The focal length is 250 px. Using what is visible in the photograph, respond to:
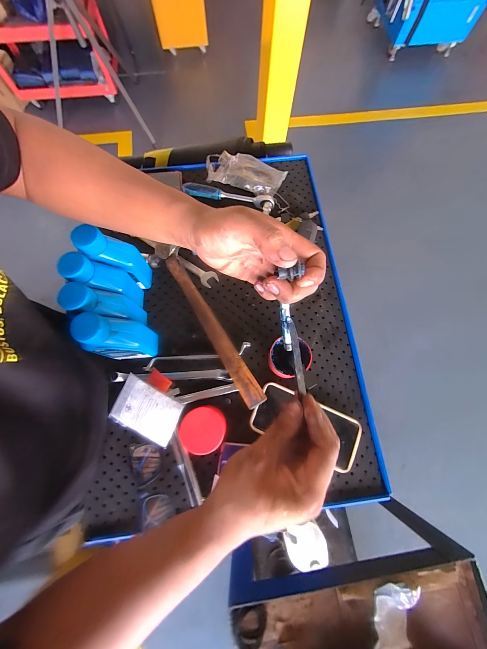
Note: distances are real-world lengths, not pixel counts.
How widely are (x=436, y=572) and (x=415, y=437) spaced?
1122 mm

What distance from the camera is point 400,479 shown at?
52.60 inches

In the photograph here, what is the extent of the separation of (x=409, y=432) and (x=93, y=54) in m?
3.096

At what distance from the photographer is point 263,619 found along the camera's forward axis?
1.510ft

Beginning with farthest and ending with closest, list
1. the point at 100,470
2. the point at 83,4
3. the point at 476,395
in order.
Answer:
the point at 83,4, the point at 476,395, the point at 100,470

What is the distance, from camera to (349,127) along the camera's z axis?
1.851m

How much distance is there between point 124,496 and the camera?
1.239 ft

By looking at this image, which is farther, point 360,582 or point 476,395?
point 476,395

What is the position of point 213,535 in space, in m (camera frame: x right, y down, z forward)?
(-0.025, 0.176, 0.206)

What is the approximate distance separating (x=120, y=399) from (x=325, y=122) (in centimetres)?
229.1

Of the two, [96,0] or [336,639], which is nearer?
[336,639]

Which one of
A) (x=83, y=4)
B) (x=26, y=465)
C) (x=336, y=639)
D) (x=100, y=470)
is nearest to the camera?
(x=26, y=465)

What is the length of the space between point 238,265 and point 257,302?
197mm

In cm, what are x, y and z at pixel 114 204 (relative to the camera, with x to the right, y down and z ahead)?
(-14.0, -13.1, 26.8)

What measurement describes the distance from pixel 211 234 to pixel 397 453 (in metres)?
1.625

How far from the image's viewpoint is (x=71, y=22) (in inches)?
55.46

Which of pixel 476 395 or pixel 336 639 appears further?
pixel 476 395

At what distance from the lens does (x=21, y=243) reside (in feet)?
1.007

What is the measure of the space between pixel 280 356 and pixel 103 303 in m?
0.291

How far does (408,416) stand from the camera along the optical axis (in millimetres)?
1394

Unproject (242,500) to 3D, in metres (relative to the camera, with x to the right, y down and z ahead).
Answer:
(-0.001, 0.143, 0.200)

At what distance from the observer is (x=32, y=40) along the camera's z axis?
4.671ft

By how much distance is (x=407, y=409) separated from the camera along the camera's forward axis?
1.398 metres
